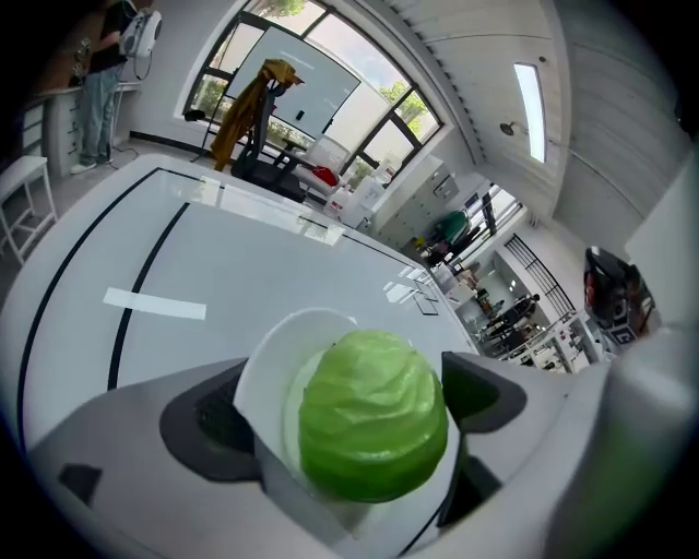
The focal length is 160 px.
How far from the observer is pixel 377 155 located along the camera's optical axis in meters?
2.413

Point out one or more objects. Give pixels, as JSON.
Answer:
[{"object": "small white plate", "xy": [274, 361]}, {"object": "round green cabbage", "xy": [371, 416]}]

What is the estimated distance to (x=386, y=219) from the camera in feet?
9.066

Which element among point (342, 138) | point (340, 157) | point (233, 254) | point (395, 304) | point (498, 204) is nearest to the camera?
point (233, 254)

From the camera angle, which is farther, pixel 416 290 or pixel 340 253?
pixel 416 290

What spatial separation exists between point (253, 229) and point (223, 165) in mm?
1247

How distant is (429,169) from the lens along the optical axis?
7.334 feet

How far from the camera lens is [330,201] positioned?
227.8 centimetres

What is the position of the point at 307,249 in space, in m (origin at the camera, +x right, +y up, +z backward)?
(-0.062, 0.043, -0.221)

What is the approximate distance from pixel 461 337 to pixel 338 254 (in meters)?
0.403

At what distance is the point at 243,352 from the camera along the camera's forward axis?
9.5 cm

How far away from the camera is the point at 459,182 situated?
2943 mm

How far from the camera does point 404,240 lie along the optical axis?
3260 millimetres

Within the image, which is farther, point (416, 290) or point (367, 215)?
point (367, 215)

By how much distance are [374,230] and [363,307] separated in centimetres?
288.5

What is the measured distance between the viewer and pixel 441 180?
2.335m

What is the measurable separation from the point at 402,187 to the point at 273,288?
3113mm

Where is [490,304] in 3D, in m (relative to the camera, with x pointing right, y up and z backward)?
(5.151, -0.880, -5.068)
